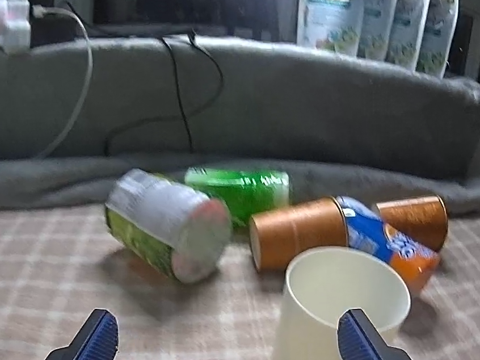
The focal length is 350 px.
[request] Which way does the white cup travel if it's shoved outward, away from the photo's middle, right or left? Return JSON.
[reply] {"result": "right"}
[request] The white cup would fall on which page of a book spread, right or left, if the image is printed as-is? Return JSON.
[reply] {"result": "right"}
